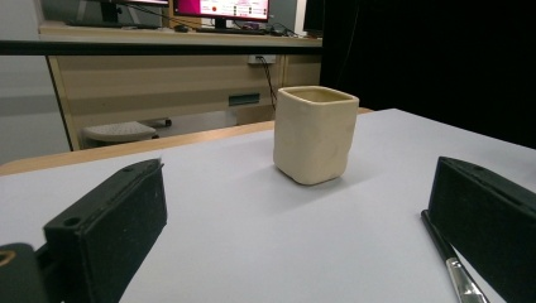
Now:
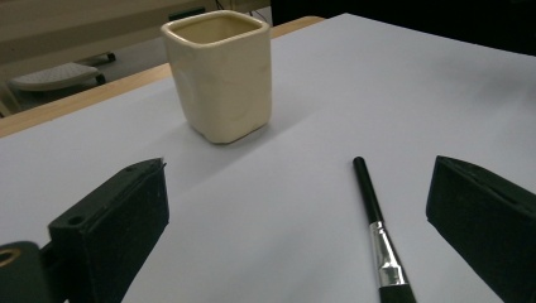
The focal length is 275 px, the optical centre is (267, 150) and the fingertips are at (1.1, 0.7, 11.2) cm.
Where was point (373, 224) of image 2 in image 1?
[449, 259]
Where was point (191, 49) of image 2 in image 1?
[306, 105]
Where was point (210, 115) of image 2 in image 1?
[304, 157]
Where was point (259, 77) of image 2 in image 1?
[345, 136]
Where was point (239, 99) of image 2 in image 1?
[328, 149]
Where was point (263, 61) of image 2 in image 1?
[351, 123]
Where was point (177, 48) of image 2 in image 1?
[291, 104]
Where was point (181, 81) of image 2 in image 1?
[284, 130]
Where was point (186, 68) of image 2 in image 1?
[294, 120]
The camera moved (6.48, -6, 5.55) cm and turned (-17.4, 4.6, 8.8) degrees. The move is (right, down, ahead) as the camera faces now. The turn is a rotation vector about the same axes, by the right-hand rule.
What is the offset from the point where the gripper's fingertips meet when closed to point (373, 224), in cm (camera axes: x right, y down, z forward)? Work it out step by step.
Same point in image 1: (449, 259)
Lens distortion: small
Without the rotation = (449, 259) rotated by (17.4, -4.6, -8.8) degrees = (417, 144)
Disparity in y = 144 - 224 = -80 px
Pixels from centre = 144 - 150 = -6 px
Depth = (focal length * move down - pixels from centre * move ahead) / disparity = (275 * (-6) - (-6) * 5.55) / (-80) = (-1650 - (-33.3)) / (-80) = -1616.7 / (-80) = 20.2 cm
Right of the camera = (x - centre x) * depth / focal length = (373 - 267) * 20.2 / 275 = 7.8 cm
Down from the camera = (y - centre y) * depth / focal length = (224 - 150) * 20.2 / 275 = 5.4 cm
From the fingertips = (right, down, depth) - fingertips = (7.8, 5.4, 20.2) - (1.1, 0.7, 11.2) = (6.7, 4.7, 9.0) cm
Between the fingers? no
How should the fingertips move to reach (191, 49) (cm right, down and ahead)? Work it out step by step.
Same point in image 1: (306, 105)
Lens distortion: small
Without the rotation = (306, 105) rotated by (17.4, -4.6, -8.8) degrees = (272, 8)
Disparity in x = 272 - 191 = 81 px
Pixels from centre = 272 - 267 = 5 px
Depth = (focal length * move right - pixels from centre * move ahead) / disparity = (275 * 6.48 - 5 * 5.55) / 81 = (1782 - 27.75) / 81 = 1754.25 / 81 = 21.7 cm
Right of the camera = (x - centre x) * depth / focal length = (191 - 267) * 21.7 / 275 = -6.0 cm
Down from the camera = (y - centre y) * depth / focal length = (49 - 150) * 21.7 / 275 = -8.0 cm
From the fingertips = (right, down, depth) - fingertips = (-6.0, -8.0, 21.7) - (1.1, 0.7, 11.2) = (-7.1, -8.7, 10.5) cm
Between the fingers? no
